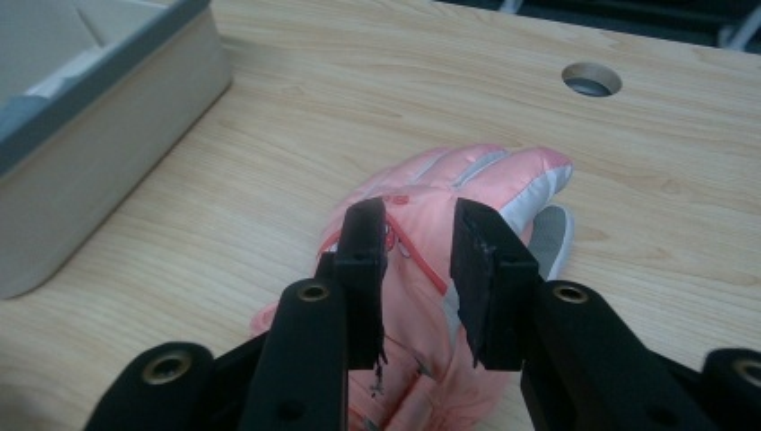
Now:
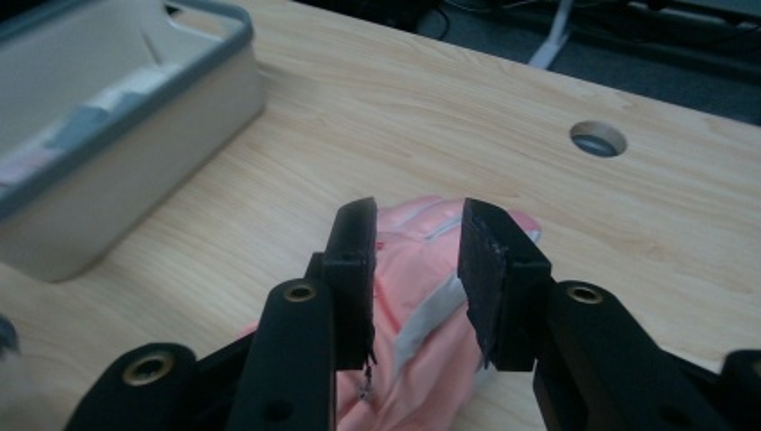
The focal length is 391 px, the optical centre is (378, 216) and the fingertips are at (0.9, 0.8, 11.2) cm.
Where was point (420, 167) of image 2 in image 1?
[413, 126]
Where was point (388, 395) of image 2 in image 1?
[449, 364]
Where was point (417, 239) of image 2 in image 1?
[444, 188]
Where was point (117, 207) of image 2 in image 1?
[76, 203]
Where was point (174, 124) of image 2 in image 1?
[132, 101]
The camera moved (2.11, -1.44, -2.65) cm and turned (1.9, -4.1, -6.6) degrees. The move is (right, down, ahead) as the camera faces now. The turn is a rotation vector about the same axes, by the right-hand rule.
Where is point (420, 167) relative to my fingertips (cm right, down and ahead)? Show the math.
Same point in image 1: (413, 126)
Lens distortion: small
Without the rotation = (413, 126) rotated by (-1.9, 4.1, 6.6) degrees = (450, 145)
Parallax in x = 450 − 420 = 30 px
Pixels from centre = 450 − 378 = 72 px
Depth = (focal length × move right − pixels from centre × move ahead) ÷ parallax = (391 × 2.11 − 72 × (-2.65)) ÷ 30 = (825.01 − (-190.8)) ÷ 30 = 1015.81 ÷ 30 = 33.9 cm
Right of the camera = (x − centre x) × depth ÷ focal length = (420 − 378) × 33.9 ÷ 391 = 3.6 cm
Down from the camera = (y − centre y) × depth ÷ focal length = (167 − 216) × 33.9 ÷ 391 = -4.2 cm
From the fingertips = (right, down, depth) − fingertips = (3.6, -4.2, 33.9) − (0.9, 0.8, 11.2) = (2.7, -5.0, 22.7) cm
Would the fingertips close on that exact spot? no
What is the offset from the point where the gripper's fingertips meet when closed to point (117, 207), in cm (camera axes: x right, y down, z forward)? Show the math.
Same point in image 1: (76, 203)
Lens distortion: small
Without the rotation = (76, 203) rotated by (-1.9, 4.1, 6.6) degrees = (121, 185)
Parallax in y = 185 − 207 = -22 px
Pixels from centre = 185 − 216 = -31 px
Depth = (focal length × move down − pixels from centre × move ahead) ÷ parallax = (391 × (-1.44) − (-31) × (-2.65)) ÷ (-22) = (-563.04 − 82.15) ÷ (-22) = -645.19 ÷ (-22) = 29.3 cm
Right of the camera ≈ -19.8 cm
Down from the camera ≈ -0.7 cm
From the fingertips = (right, down, depth) − fingertips = (-19.8, -0.7, 29.3) − (0.9, 0.8, 11.2) = (-20.7, -1.5, 18.1) cm
Would the fingertips close on that exact spot? no
